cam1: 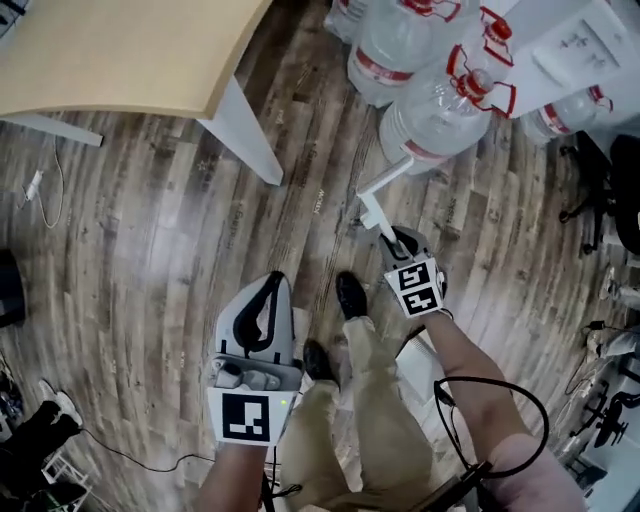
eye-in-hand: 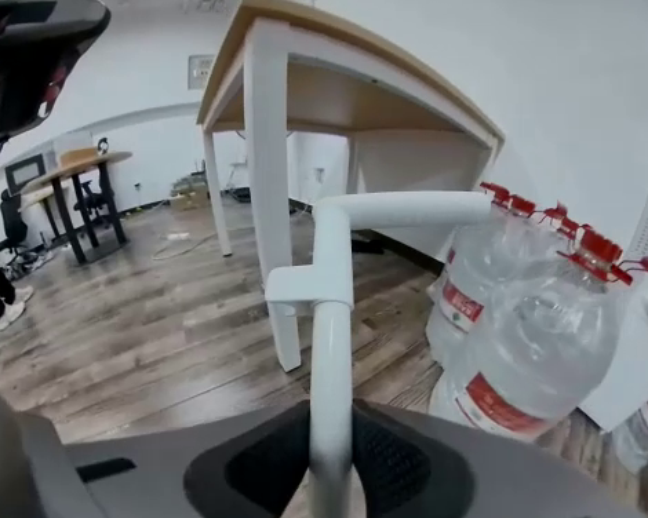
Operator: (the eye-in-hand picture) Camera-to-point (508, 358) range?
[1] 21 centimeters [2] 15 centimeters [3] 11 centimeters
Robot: 1
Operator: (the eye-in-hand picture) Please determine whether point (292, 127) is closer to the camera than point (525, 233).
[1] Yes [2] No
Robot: 2
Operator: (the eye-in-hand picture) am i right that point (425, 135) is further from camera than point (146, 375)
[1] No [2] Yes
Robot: 2
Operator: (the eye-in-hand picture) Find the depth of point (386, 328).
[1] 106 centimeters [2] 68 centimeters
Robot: 2
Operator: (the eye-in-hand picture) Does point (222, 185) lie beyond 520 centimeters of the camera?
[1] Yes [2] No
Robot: 2
